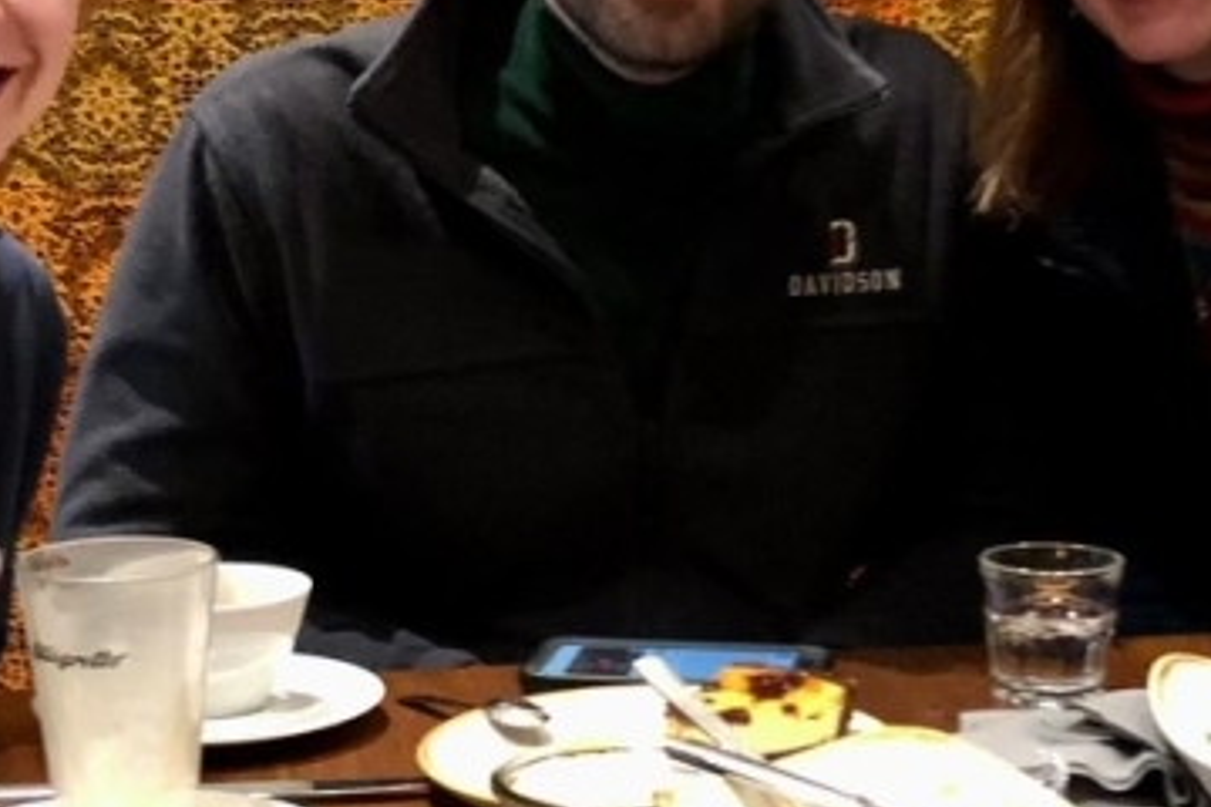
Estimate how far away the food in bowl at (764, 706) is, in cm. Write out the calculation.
Edges: (699, 693), (851, 707)
Physical size: about 8.3 cm
Apparent size = sqrt((851 - 699)^2 + (707 - 693)^2) = 153 px
Focal length: about 2340 px
Distance = focal length * physical size / apparent size = 2340 * 8.3 / 153 = 126.9 cm
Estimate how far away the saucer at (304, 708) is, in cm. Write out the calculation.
Edges: (202, 725), (385, 688)
Physical size: about 11.3 cm
Apparent size = sqrt((385 - 202)^2 + (725 - 688)^2) = 187 px
Distance = focal length * physical size / apparent size = 2340 * 11.3 / 187 = 141.4 cm
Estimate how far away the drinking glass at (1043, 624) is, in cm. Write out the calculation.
Edges: (1052, 542), (1052, 704)
Physical size: about 10.0 cm
Apparent size = 704 - 542 = 162 px
Distance = focal length * physical size / apparent size = 2340 * 10.0 / 162 = 144.4 cm
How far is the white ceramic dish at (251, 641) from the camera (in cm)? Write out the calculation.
Edges: (261, 563), (241, 716)
Physical size: about 9.1 cm
Apparent size = sqrt((261 - 241)^2 + (716 - 563)^2) = 154 px
Distance = focal length * physical size / apparent size = 2340 * 9.1 / 154 = 138.3 cm
